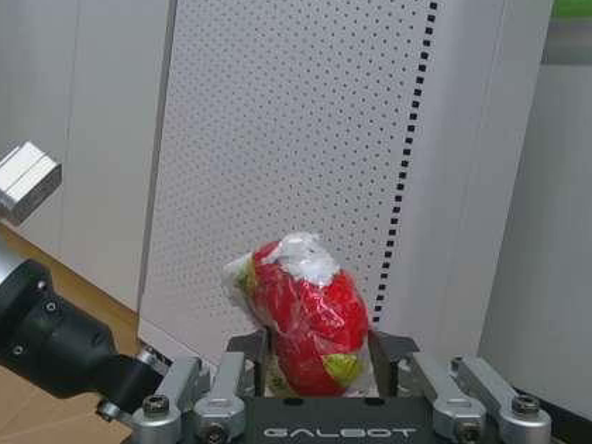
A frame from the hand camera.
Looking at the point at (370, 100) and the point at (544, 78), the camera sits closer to the point at (370, 100).
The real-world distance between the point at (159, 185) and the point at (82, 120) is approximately 40.9 centimeters.
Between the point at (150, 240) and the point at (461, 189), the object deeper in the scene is the point at (150, 240).
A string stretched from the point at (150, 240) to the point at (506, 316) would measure 71.4 centimeters.
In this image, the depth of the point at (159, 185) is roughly 100.8 centimeters.
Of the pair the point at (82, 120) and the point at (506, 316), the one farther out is the point at (82, 120).
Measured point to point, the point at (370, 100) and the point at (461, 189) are 15.6 centimeters apart.
